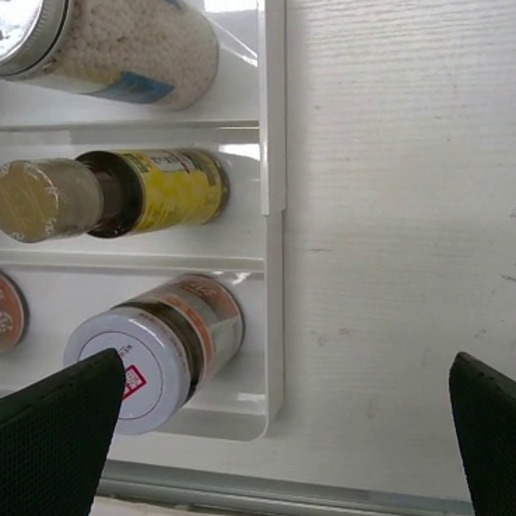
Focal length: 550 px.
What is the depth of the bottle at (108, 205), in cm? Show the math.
Actual span: about 3.5 cm
Edge pixels: (105, 152), (111, 237)
Apparent span = sqrt((111 - 105)^2 + (237 - 152)^2) = 85 px
Depth = focal length * actual span / apparent span = 550 * 3.5 / 85 = 22.6 cm
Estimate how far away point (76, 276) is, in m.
0.357
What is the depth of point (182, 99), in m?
0.297
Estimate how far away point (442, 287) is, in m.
0.315
